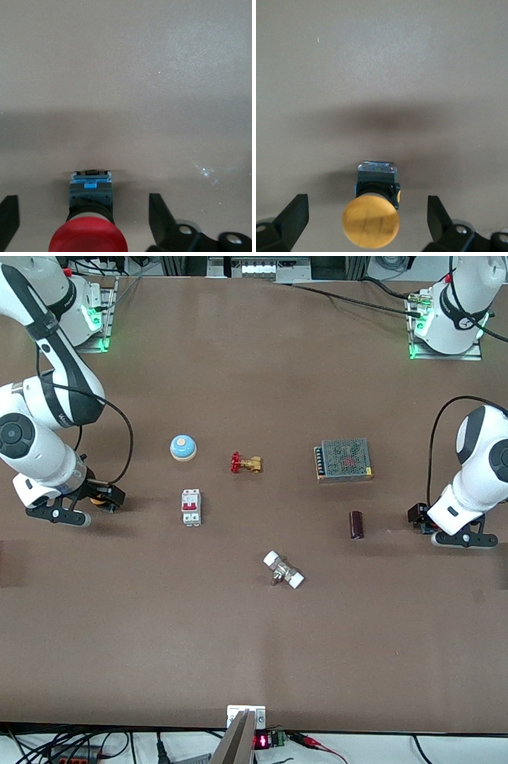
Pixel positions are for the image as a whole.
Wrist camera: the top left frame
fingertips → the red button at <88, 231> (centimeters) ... 5.7
